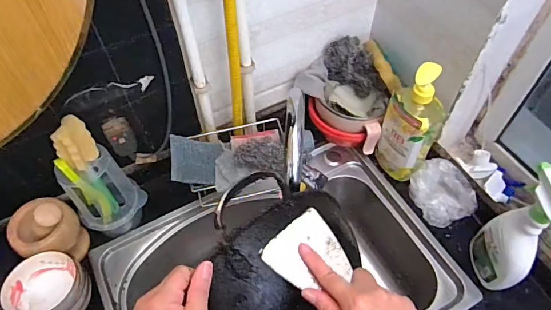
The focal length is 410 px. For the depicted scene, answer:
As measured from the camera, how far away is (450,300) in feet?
2.346

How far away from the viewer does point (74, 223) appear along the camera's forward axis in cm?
72.1

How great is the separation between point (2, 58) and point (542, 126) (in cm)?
94.4

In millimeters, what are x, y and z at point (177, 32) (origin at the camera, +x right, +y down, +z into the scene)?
(-152, -190, 637)

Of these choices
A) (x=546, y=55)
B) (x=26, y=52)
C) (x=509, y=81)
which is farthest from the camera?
(x=509, y=81)

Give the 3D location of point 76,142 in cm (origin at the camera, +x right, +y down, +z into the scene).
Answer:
(-30.3, -2.0, 62.6)

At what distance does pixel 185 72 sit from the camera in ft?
2.333

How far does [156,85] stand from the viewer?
70.0cm

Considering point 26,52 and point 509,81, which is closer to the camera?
point 26,52

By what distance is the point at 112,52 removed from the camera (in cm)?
61.8

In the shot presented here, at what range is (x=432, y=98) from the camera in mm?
697

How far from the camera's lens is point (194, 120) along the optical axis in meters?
0.813

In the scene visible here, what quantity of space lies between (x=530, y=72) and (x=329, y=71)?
36.0 centimetres

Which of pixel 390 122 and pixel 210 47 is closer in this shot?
pixel 210 47

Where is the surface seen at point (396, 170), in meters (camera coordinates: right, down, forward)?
(0.245, 0.031, 0.826)

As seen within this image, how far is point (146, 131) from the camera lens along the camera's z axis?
0.758 m

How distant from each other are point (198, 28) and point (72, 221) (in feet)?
1.293

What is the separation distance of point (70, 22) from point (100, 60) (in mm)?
160

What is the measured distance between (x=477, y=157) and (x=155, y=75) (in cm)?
64.9

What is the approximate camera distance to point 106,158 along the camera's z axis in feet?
2.283

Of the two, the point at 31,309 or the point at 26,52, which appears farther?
the point at 31,309

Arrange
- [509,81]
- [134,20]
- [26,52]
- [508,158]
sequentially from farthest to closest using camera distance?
1. [508,158]
2. [509,81]
3. [134,20]
4. [26,52]

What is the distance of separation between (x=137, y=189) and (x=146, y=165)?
2.06 inches
